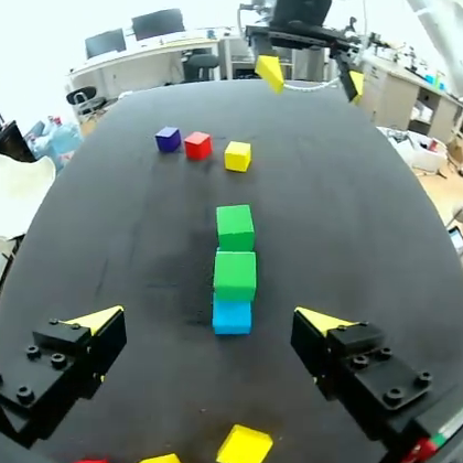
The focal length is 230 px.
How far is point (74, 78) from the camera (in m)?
2.17
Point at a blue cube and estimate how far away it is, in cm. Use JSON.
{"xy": [230, 315], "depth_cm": 17.5}
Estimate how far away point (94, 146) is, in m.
0.44
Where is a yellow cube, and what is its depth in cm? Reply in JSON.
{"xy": [237, 154], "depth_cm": 30.5}
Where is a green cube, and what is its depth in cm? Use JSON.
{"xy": [235, 268], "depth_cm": 17.0}
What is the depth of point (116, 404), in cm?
15.5
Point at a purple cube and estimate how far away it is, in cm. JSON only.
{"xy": [169, 136], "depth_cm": 35.4}
